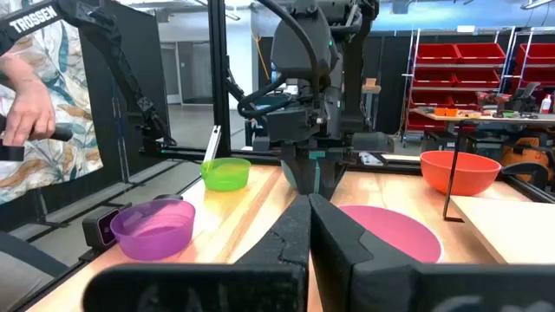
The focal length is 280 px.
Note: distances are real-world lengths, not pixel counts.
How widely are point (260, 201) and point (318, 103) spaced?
303mm

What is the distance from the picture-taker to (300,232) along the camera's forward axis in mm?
72

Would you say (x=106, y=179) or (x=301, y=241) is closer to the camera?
(x=301, y=241)

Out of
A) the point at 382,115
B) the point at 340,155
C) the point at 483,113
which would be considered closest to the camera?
the point at 340,155

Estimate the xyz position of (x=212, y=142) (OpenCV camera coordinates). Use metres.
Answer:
(-0.181, -0.042, 0.758)

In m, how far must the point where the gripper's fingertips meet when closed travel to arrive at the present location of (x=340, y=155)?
0.229

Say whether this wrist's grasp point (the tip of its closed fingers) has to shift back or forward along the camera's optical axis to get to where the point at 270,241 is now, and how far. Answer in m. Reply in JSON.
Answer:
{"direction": "back", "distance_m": 0.042}

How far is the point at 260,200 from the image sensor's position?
57.3 centimetres

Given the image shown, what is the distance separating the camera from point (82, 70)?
7.137 ft

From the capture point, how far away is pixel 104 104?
8.012 ft

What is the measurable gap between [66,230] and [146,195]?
2.266 feet

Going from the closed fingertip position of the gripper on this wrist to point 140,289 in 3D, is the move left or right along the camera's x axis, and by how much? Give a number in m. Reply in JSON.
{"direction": "left", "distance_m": 0.028}

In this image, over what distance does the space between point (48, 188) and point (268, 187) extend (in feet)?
7.241

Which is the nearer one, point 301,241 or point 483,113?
point 301,241

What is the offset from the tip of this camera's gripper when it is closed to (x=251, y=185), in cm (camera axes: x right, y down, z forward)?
(-7.3, 4.4, 54.2)

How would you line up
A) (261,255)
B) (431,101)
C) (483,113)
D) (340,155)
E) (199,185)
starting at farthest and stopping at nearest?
(431,101)
(483,113)
(199,185)
(340,155)
(261,255)

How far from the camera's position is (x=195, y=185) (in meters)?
0.652

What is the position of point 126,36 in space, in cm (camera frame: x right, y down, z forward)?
(-142.8, -113.5, 258.8)

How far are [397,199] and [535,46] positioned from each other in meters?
4.794

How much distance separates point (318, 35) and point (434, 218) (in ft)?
1.318

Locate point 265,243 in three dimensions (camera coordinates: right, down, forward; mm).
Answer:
(-3, 20, 67)

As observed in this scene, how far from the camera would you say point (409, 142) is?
166.11 inches

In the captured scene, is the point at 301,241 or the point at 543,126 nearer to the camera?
the point at 301,241

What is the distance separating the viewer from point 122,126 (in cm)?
264.6

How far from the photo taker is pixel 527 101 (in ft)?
9.450

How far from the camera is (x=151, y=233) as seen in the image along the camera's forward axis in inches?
17.29

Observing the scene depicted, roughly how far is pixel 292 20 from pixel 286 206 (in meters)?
0.362
